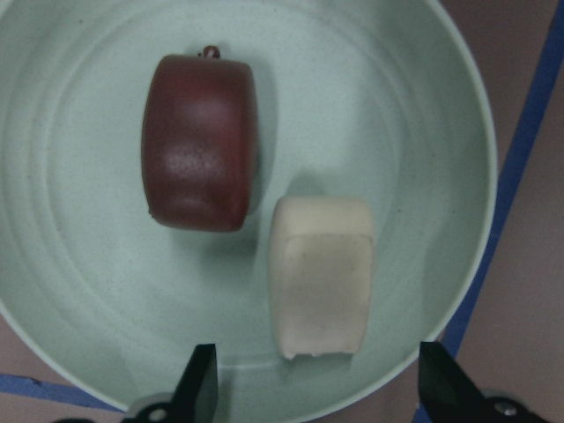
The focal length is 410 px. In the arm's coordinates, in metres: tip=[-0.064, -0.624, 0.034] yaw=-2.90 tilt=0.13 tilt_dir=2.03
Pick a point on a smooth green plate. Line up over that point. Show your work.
Smooth green plate: pixel (374, 112)
Where the gripper would land: (309, 321)
Error right in the picture ≈ 0.026 m
Error up in the picture ≈ 0.094 m
Picture right, in the arm's axes = (cos(yaw), sin(yaw)) = (cos(-2.90), sin(-2.90)) = (-0.971, -0.239)
Picture up, in the arm's axes = (-sin(yaw), cos(yaw)) = (0.239, -0.971)
Move = error right × picture right + error up × picture up = 0.026 × (-0.971, -0.239) + 0.094 × (0.239, -0.971) = (-0.003, -0.097) m
New position = tip + move = (-0.064, -0.624) + (-0.003, -0.097) = (-0.067, -0.721) m
Distance to move = √((-0.003)² + (-0.097)²) = 0.097 m
Lined up before moving (within 0.02 m)? 0.097 ≥ 0.02, so no
